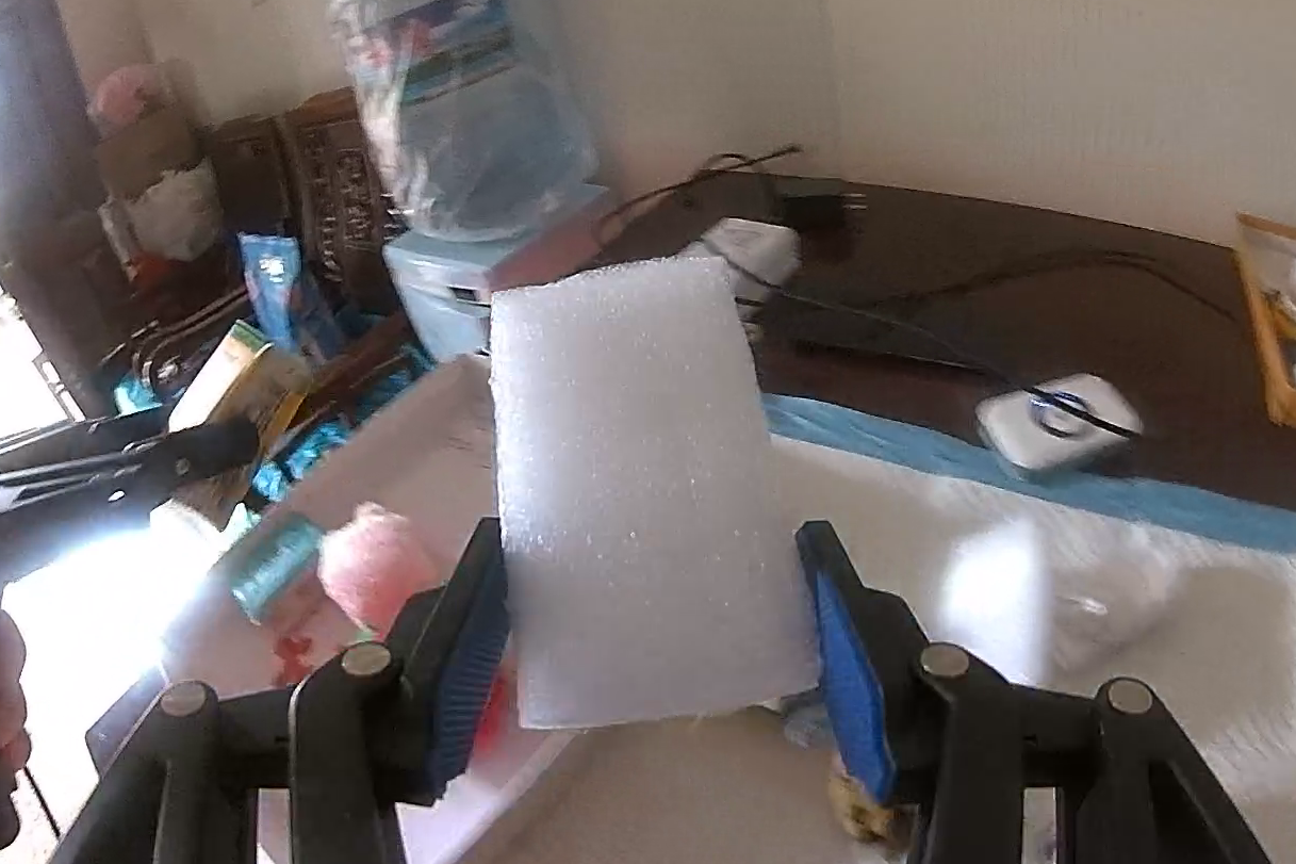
### Should I tell a person facing the camera to turn to their right from the pink plush to find the white foam block @ (640, 485)?
no

### In this frame rotated by 180 degrees, is the white foam block @ (640, 485) to the right or left of the pink plush?
left

### Suppose we store range-from-camera for the white foam block @ (640, 485) and the teal packet @ (273, 564). Which gets the minimum of the two ranges, the white foam block @ (640, 485) or the teal packet @ (273, 564)?
the white foam block

### Would the lens need a shorter focus distance for the white foam block @ (640, 485) than for the pink plush?
yes

